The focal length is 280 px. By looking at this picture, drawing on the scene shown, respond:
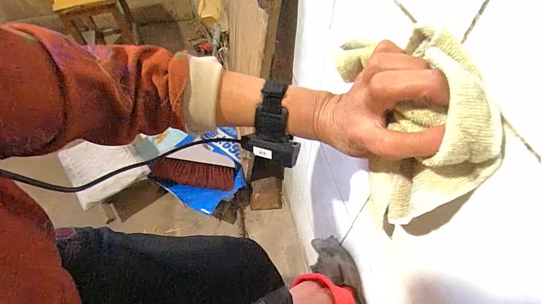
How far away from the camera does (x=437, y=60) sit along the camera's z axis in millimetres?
170

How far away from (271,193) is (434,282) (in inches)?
32.99

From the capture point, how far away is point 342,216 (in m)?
0.489

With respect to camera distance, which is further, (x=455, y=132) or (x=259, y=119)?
(x=259, y=119)

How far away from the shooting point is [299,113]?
0.294 m

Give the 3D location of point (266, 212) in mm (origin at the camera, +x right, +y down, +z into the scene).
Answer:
(-15, 227, 1062)

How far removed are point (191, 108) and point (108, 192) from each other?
31.72 inches

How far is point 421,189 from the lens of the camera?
0.209 metres

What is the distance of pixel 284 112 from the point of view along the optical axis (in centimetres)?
29.8

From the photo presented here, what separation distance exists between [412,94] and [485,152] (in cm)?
5.2

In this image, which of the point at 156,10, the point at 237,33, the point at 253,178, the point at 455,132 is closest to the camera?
the point at 455,132

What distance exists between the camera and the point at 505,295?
0.600 feet

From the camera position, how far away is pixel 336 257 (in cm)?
45.2

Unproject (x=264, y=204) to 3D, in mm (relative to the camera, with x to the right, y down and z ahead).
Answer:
(-22, 198, 1072)

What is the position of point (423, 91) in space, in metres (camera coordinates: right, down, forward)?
(0.092, -0.036, 0.170)

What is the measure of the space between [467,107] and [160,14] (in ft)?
6.559

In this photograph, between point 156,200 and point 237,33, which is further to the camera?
point 237,33

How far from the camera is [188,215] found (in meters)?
1.065

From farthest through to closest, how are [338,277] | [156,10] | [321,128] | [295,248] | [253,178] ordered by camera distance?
1. [156,10]
2. [253,178]
3. [295,248]
4. [338,277]
5. [321,128]

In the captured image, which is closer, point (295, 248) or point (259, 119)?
point (259, 119)

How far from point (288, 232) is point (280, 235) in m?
0.031

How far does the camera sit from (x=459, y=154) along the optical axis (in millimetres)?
169

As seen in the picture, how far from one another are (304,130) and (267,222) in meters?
0.801
